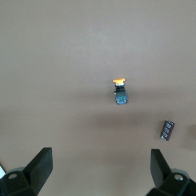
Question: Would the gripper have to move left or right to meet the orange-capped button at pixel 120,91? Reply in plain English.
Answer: The orange-capped button at pixel 120,91 is positioned to the gripper's right.

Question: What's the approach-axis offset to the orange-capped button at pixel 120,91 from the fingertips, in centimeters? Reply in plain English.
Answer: Ignoring sideways offset, the orange-capped button at pixel 120,91 is ahead of the fingertips along the approach axis by 37.5 cm.

